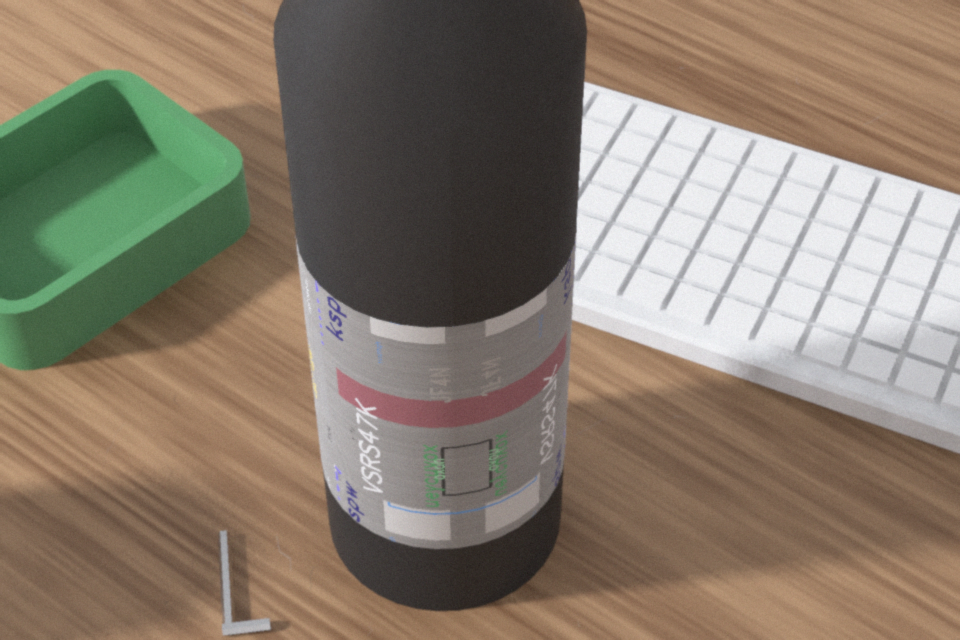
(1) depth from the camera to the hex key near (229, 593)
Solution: Approx. 634 mm.
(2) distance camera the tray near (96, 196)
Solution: Approx. 774 mm.
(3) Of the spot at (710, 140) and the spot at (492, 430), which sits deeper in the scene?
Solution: The spot at (710, 140).
